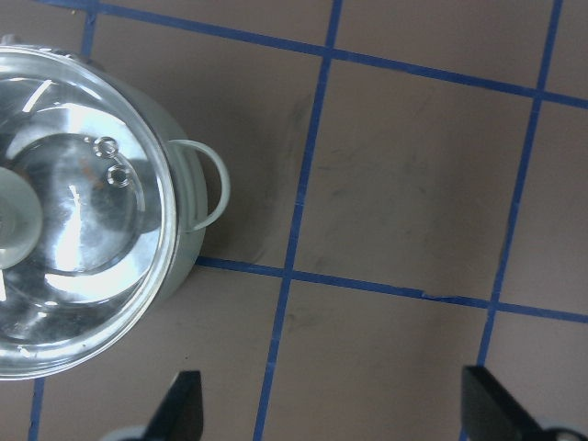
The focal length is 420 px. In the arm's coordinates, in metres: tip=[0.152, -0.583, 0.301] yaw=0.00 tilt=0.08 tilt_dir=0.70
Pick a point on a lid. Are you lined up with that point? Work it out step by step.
Lid: pixel (83, 238)
Going straight down, the gripper lands at: (292, 262)
Gap right in the picture ≈ -0.200 m
Gap up in the picture ≈ 0.035 m
Picture right, in the arm's axes = (cos(yaw), sin(yaw)) = (cos(0.00), sin(0.00)) = (1.000, 0.000)
Picture up, in the arm's axes = (-sin(yaw), cos(yaw)) = (0.000, 1.000)
Move = gap right * picture right + gap up * picture up = -0.200 * (1.000, 0.000) + 0.035 * (0.000, 1.000) = (-0.200, 0.035) m
Target = tip + move = (0.152, -0.583) + (-0.200, 0.035) = (-0.048, -0.548) m
Length of the move = sqrt((-0.200)^2 + 0.035^2) = 0.203 m
Lined up (within 0.02 m)? 0.203 >= 0.02, so no
